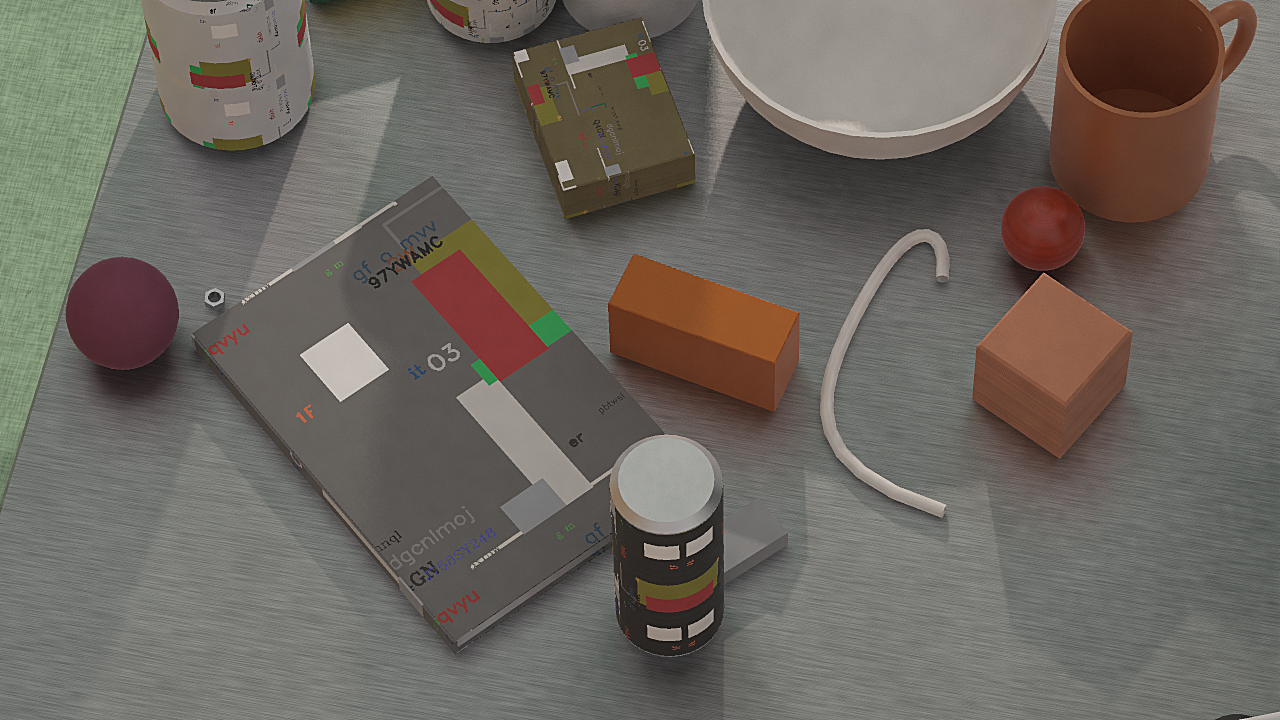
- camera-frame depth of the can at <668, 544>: 224 cm
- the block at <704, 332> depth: 238 cm
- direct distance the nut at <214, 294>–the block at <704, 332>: 26 cm
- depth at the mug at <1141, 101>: 249 cm
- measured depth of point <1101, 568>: 236 cm
